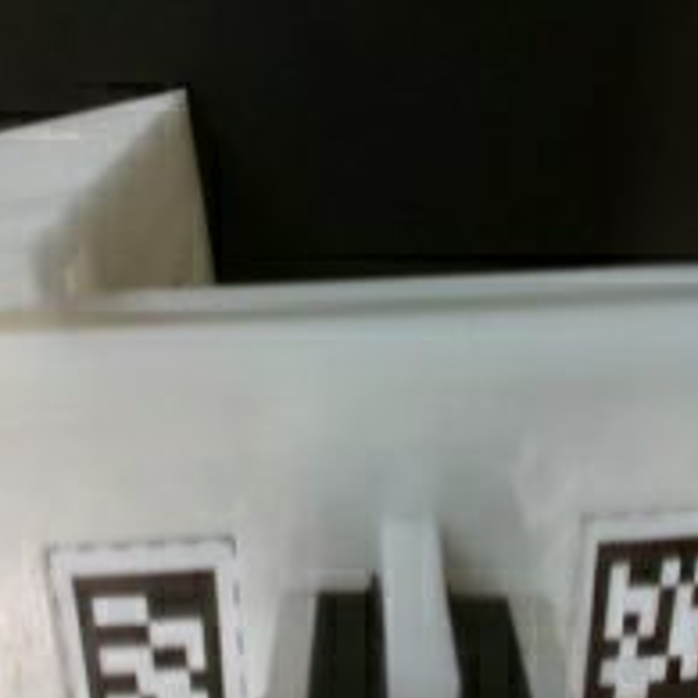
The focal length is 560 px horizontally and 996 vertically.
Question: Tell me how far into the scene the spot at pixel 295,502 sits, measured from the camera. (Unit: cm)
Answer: about 7.0 centimeters

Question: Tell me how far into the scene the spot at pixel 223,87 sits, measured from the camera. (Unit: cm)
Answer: about 12.1 centimeters

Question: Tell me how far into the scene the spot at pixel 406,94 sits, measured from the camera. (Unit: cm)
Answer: about 11.8 centimeters

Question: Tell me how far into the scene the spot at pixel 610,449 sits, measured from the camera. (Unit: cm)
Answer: about 6.8 centimeters

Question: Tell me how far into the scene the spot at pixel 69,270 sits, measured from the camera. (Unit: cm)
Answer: about 6.5 centimeters

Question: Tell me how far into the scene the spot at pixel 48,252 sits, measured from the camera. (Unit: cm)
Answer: about 6.9 centimeters

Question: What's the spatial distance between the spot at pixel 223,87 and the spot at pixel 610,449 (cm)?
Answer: about 8.8 centimeters

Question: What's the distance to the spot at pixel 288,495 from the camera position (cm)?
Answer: about 6.9 centimeters

